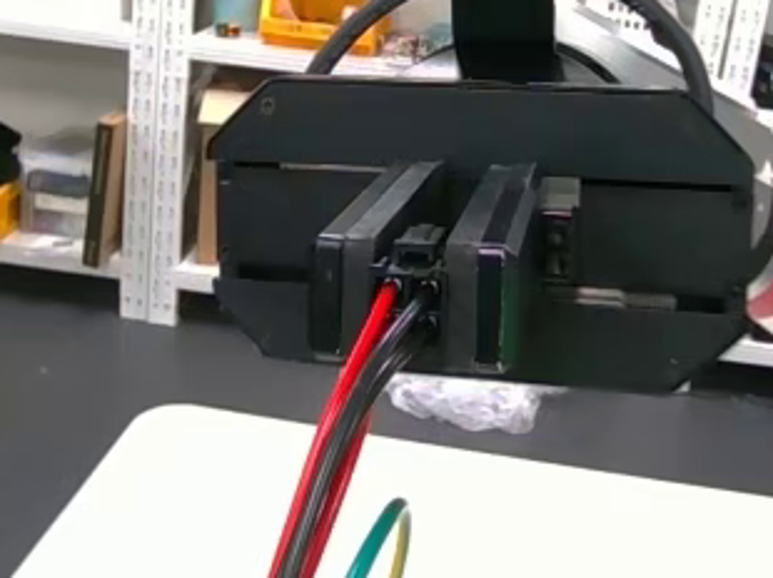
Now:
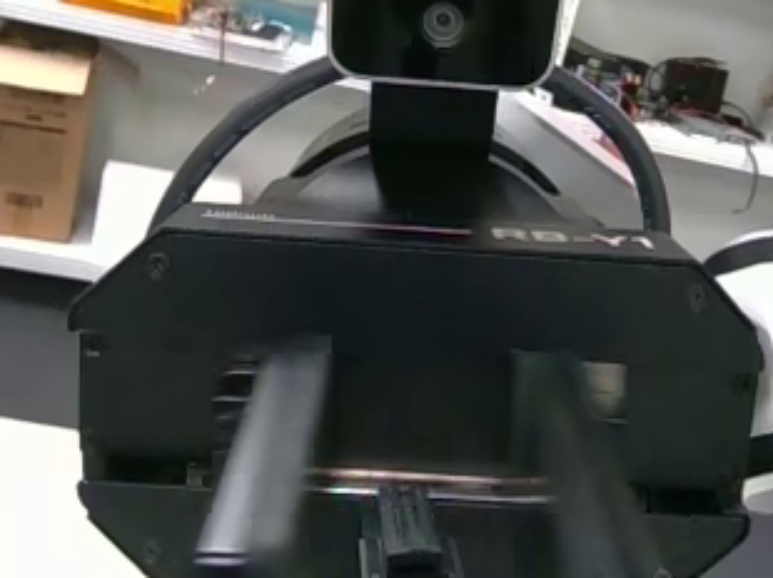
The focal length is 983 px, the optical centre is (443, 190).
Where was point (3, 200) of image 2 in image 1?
hidden
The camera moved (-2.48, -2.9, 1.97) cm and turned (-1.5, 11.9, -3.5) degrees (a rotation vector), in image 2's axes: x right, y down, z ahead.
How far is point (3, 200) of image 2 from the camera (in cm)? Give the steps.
Same point in image 1: hidden, so can't triangulate
Depth ≈ 246.2 cm
